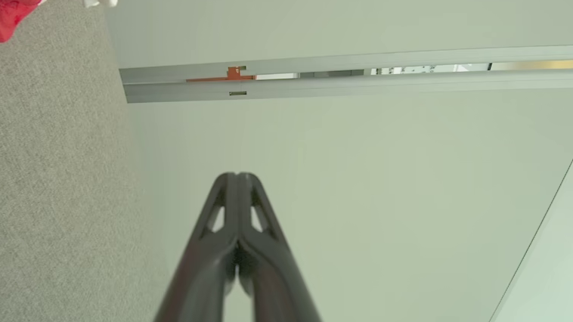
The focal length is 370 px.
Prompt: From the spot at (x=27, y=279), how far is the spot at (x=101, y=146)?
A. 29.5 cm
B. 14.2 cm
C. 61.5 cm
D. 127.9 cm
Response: B.

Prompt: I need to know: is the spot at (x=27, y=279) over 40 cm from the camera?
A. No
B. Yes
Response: A.

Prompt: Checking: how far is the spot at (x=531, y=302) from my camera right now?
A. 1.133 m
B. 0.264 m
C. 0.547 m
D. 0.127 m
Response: A.

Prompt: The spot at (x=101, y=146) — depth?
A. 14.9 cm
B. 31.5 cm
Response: B.

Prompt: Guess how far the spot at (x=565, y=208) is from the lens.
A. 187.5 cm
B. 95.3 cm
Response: B.

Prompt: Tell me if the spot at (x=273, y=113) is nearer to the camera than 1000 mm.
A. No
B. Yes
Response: B.

